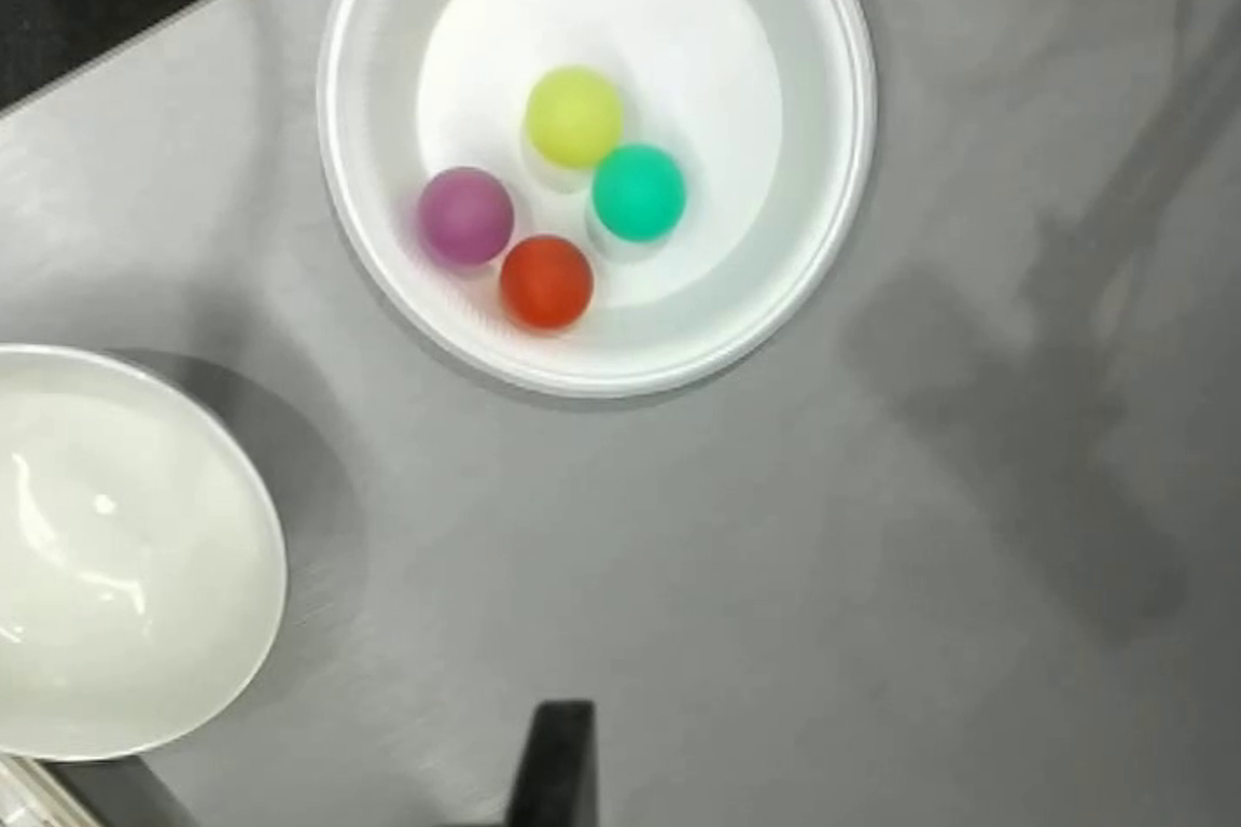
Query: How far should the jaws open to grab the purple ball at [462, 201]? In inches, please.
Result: Probably around 1.5 inches.
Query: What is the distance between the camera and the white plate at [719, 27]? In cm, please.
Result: Its depth is about 53.0 centimeters.
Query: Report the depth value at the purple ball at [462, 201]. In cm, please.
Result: Approximately 50.7 centimeters.
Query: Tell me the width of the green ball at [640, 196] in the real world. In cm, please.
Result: 3.8 centimeters or so.
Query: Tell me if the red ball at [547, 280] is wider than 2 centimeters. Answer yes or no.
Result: yes
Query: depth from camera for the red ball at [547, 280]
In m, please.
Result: The depth is 0.520 meters.
